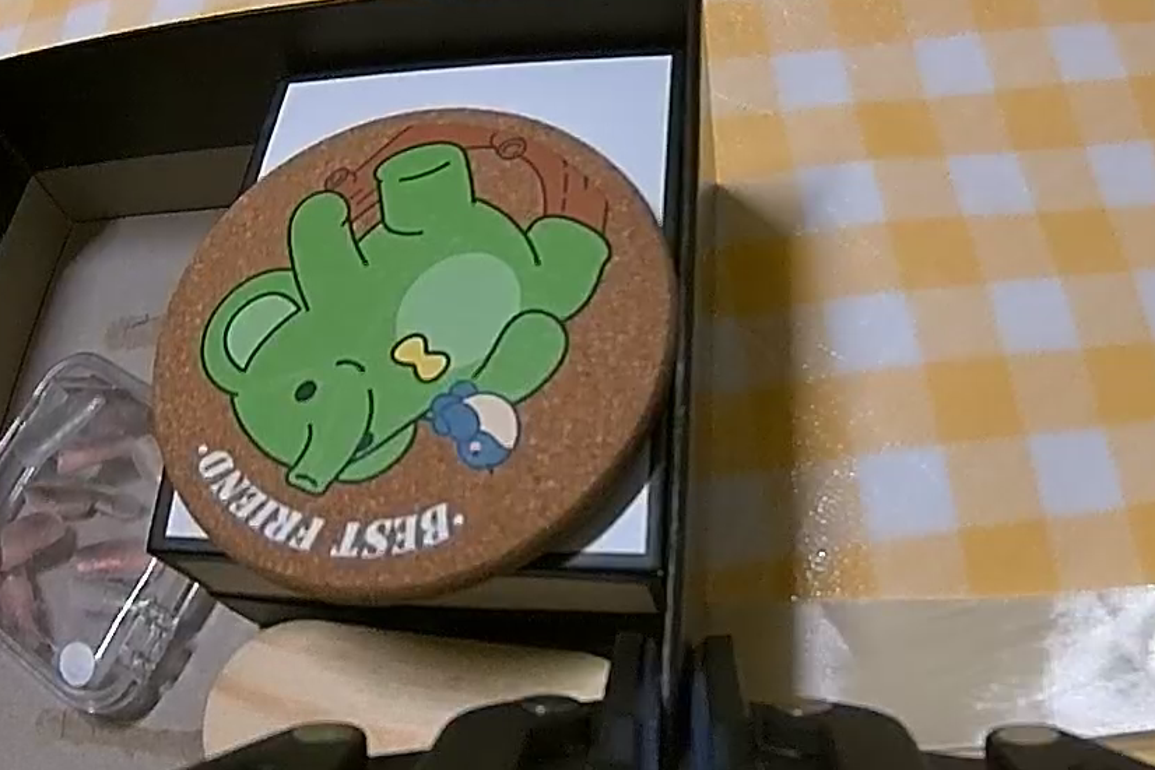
The black box at x=32, y=147 lies, in relation to the wooden disc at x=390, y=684, on the left side of it in the image.
For the green-bear cork coaster at x=414, y=355 versus the black box at x=32, y=147 in the camera frame, the vertical direction is down.
Carrying the black box at x=32, y=147 to the green-bear cork coaster at x=414, y=355 means a horizontal move to the right in the frame.
Looking at the image, the wooden disc is positioned relative to the black box at x=32, y=147 in this vertical direction: down.
